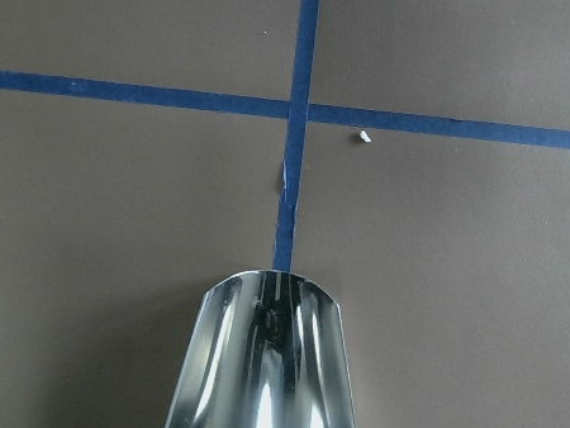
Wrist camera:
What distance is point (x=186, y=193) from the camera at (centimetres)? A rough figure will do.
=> About 33 cm.
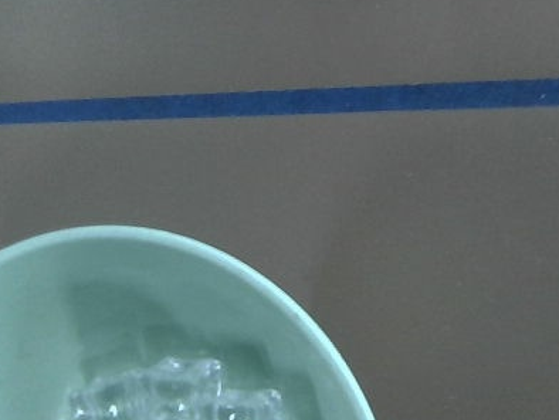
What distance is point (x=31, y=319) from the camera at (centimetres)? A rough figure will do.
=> About 20 cm.
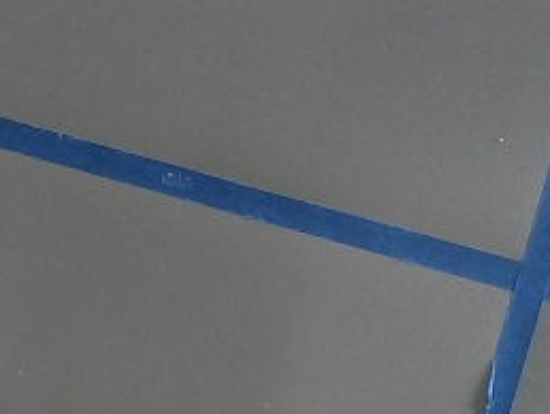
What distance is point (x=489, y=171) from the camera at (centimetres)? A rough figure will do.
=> About 32 cm.
